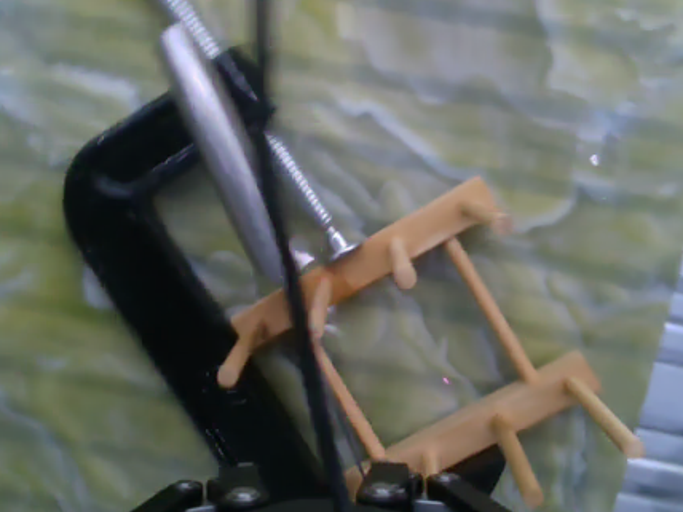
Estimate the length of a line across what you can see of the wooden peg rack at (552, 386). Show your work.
Actual size ≈ 15.7 cm
Opposite edges: (378, 232), (537, 505)
Apparent size = √((537 - 378)² + (505 - 232)²) = 316 px
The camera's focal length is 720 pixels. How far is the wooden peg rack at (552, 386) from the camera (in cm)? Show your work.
Distance from the camera = focal length · actual size / apparent size = 720 · 15.7 / 316 = 35.8 cm
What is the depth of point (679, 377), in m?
0.412
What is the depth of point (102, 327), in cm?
41.5
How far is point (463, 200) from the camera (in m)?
0.381
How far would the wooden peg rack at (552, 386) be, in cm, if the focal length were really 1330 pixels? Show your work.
Distance from the camera = focal length · actual size / apparent size = 1330 · 15.7 / 316 = 66.1 cm
